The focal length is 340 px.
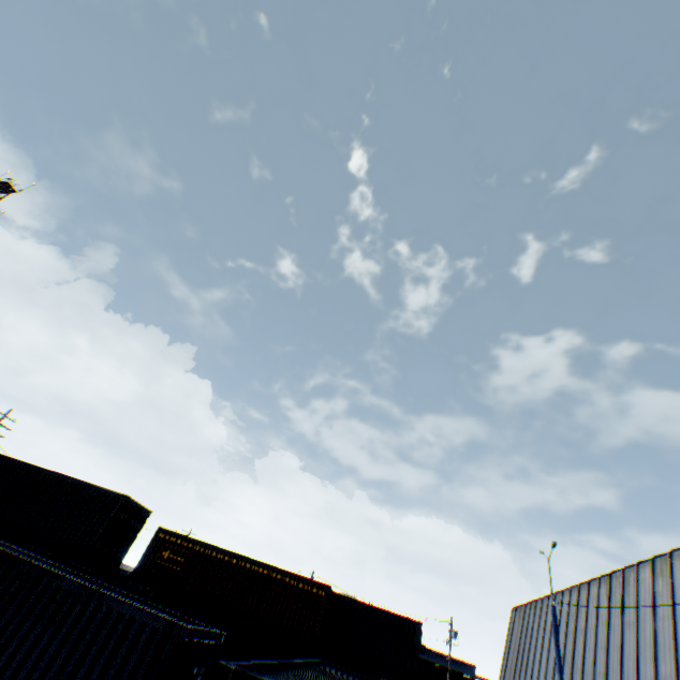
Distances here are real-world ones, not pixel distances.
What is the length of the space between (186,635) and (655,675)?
20.8 meters

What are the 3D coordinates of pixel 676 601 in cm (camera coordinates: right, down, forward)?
(1514, 1183, 1549)

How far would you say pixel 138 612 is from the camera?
744 centimetres

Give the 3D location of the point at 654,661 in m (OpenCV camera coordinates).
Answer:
(14.11, 14.47, 15.42)

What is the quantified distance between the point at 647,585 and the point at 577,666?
8.28 m

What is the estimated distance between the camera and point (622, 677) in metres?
17.0

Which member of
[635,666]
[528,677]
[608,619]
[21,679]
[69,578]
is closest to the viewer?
[21,679]

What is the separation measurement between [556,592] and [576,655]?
20.8ft

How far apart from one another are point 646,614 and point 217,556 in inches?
924

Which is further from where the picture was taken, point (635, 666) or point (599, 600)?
point (599, 600)

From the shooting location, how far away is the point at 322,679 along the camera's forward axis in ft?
26.9

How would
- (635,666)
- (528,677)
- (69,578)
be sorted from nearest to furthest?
1. (69,578)
2. (635,666)
3. (528,677)

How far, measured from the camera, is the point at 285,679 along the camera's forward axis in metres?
6.13

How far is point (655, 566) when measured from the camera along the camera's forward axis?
17516mm

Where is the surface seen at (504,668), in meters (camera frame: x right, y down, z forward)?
(15.27, 30.67, 31.92)

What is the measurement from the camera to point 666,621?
15616mm

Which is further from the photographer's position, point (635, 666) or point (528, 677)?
point (528, 677)

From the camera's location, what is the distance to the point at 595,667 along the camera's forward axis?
1932 cm

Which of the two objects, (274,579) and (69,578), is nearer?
(69,578)

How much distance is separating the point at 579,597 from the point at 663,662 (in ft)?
31.9

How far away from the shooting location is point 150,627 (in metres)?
7.26

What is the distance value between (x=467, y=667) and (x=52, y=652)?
6590 cm

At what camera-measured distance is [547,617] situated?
2737 cm
